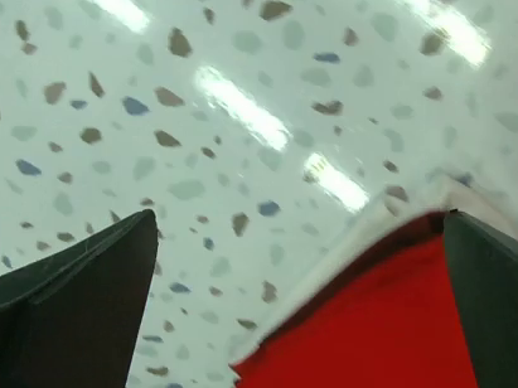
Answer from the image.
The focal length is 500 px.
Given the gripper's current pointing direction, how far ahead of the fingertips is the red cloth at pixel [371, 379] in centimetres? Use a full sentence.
Depth-wise, along the approach, the red cloth at pixel [371, 379] lies in front of the fingers by 3.1 cm.
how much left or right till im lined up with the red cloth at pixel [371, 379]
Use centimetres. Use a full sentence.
With respect to the gripper tips, the lateral displacement of the red cloth at pixel [371, 379] is 5.2 cm to the right.
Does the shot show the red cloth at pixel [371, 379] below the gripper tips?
Yes.
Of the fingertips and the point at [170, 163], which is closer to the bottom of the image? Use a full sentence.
The fingertips are closer to the bottom edge than the point at [170, 163].
